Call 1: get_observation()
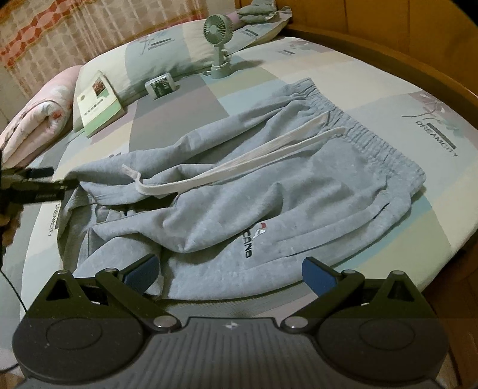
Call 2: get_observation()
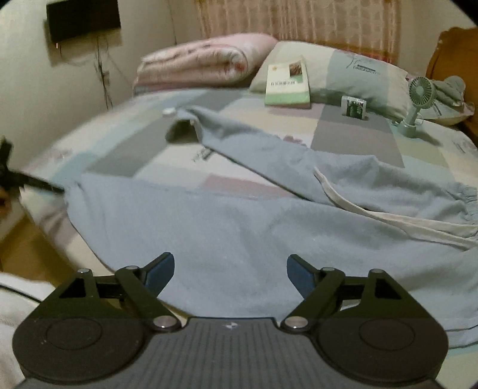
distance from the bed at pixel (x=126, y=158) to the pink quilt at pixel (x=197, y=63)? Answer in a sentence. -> The Euclidean distance from the bed at pixel (x=126, y=158) to the pink quilt at pixel (x=197, y=63) measures 75.8 centimeters.
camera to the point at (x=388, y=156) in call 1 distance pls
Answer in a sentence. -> The point at (x=388, y=156) in call 1 lies at roughly 23.5 centimeters from the camera.
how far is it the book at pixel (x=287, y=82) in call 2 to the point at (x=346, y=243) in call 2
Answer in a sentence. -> As the crow flies, the book at pixel (x=287, y=82) in call 2 to the point at (x=346, y=243) in call 2 is 69.3 centimeters.
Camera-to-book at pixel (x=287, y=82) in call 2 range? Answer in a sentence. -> The camera is separated from the book at pixel (x=287, y=82) in call 2 by 72.7 centimeters.
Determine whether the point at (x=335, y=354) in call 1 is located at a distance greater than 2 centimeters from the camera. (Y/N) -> Y
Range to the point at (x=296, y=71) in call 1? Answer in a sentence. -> Relative to the camera, the point at (x=296, y=71) in call 1 sits at a depth of 51.0 centimeters.
